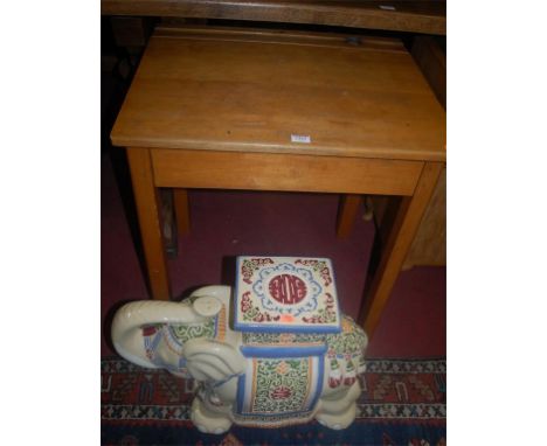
30 cm of clearance, enough for the wooden desk at (272, 126)? Reply YES or NO.
=> NO.
Please estimate the real-world length of the ceramic elephant seat, taking its longest visible dimension. Round it.
=> About 49 cm.
What's the camera's distance to the wooden desk at (272, 126)? Round it.
=> About 115 cm.
Tell me the distance between the camera and the ceramic elephant seat. Round it.
=> About 114 cm.
